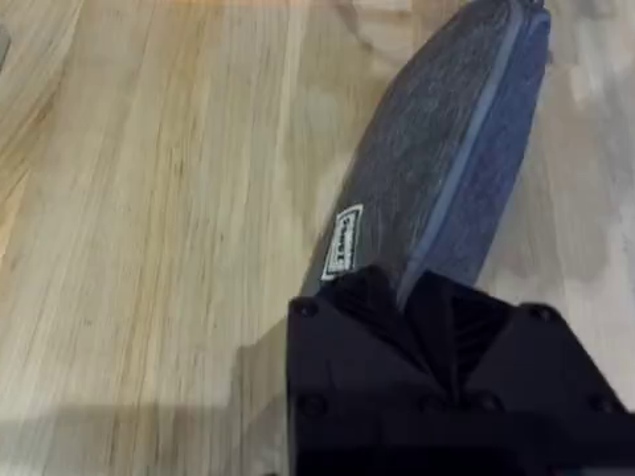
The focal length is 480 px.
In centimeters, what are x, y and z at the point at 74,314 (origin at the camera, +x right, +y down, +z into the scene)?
(-12.4, 3.9, 23.6)

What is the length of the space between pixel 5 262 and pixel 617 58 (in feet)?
1.46

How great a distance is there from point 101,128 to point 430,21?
0.816 ft

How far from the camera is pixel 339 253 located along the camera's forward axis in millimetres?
232

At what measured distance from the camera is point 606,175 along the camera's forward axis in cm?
34.6

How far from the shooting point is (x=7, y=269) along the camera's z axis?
0.777ft

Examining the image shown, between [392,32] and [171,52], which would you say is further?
[392,32]

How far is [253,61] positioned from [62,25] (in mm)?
124

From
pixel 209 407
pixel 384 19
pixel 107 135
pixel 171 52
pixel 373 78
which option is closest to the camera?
pixel 209 407

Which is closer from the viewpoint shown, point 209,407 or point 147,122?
point 209,407

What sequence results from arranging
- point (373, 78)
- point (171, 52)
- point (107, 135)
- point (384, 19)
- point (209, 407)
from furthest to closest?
point (384, 19)
point (373, 78)
point (171, 52)
point (107, 135)
point (209, 407)

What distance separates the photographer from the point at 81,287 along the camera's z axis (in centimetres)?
24.2

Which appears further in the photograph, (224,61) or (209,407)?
(224,61)

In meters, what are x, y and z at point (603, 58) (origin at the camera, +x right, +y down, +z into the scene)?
(0.217, -0.137, 0.389)

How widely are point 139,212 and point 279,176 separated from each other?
85mm

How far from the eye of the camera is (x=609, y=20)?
1.339 feet

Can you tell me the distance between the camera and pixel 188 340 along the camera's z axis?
24.4 centimetres

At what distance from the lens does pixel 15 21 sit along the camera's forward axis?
29.3 centimetres

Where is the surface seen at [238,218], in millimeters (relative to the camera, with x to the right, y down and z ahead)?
(-46, -11, 275)

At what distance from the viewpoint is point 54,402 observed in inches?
8.65

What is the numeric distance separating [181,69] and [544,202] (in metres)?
0.25

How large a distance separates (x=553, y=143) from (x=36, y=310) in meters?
0.34

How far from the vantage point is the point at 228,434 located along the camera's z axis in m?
0.23
